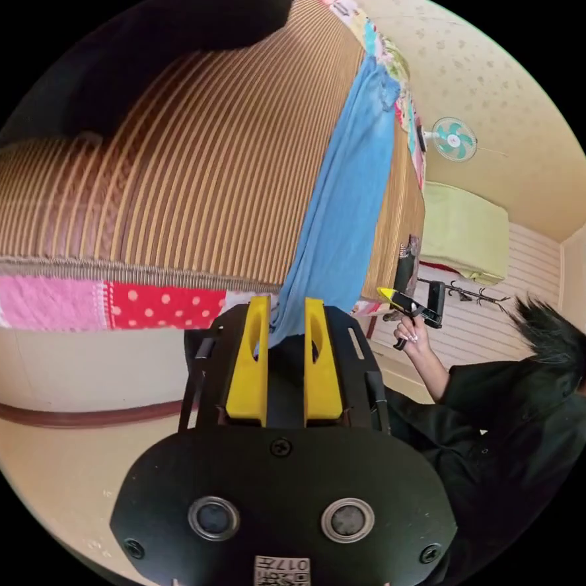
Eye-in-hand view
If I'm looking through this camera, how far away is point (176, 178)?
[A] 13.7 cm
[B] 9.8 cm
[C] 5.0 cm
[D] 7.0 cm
[A] 13.7 cm
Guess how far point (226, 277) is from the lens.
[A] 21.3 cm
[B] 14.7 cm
[A] 21.3 cm
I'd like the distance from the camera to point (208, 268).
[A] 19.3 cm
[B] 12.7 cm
[A] 19.3 cm
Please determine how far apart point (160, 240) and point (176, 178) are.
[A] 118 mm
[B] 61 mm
[B] 61 mm
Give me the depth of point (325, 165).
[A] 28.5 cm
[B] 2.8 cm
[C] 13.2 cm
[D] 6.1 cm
[A] 28.5 cm
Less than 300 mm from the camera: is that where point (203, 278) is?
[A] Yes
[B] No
[A] Yes
